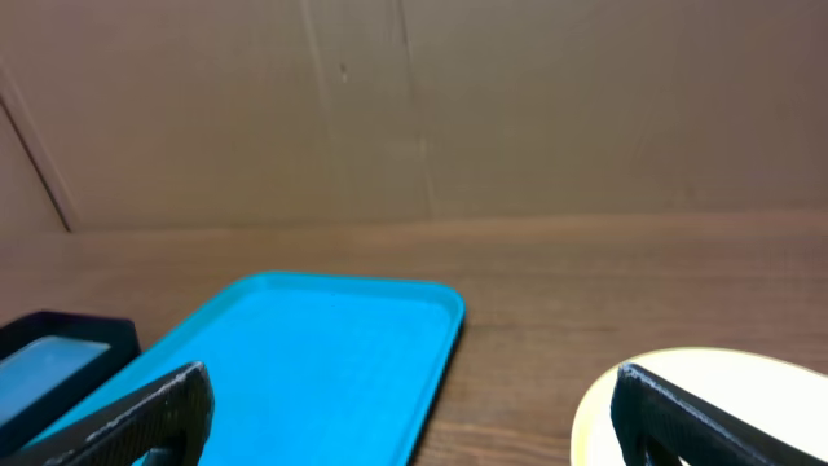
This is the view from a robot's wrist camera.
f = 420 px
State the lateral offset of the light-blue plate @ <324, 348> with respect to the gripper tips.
Left: 0.084 m.
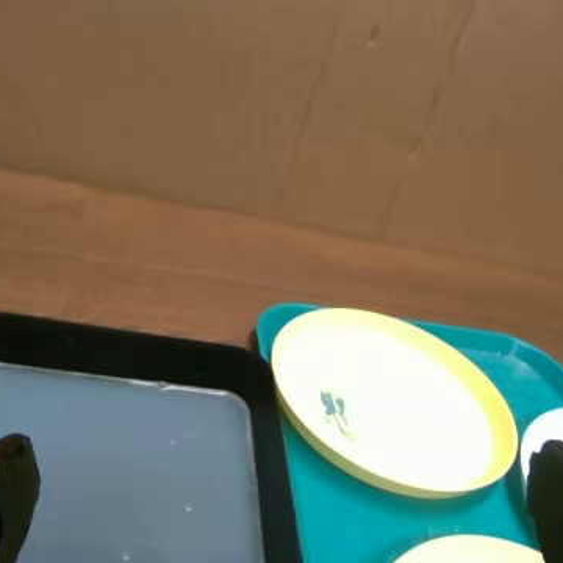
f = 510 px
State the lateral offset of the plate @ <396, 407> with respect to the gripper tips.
Right: 0.083 m.
